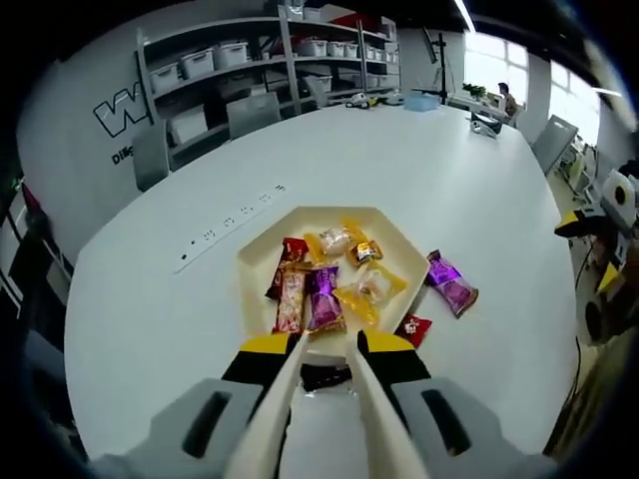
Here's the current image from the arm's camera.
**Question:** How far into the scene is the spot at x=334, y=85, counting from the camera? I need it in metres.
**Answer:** Estimated at 2.745 m.

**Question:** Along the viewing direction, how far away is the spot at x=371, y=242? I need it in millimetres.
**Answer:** I'd say 259 mm.

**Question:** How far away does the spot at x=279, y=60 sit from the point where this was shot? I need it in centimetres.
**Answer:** Maybe 156.9 cm.

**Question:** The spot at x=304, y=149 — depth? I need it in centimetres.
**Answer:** 57.2 cm, roughly.

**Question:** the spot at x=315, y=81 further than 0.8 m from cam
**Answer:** yes

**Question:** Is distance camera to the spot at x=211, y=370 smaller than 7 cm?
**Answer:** no

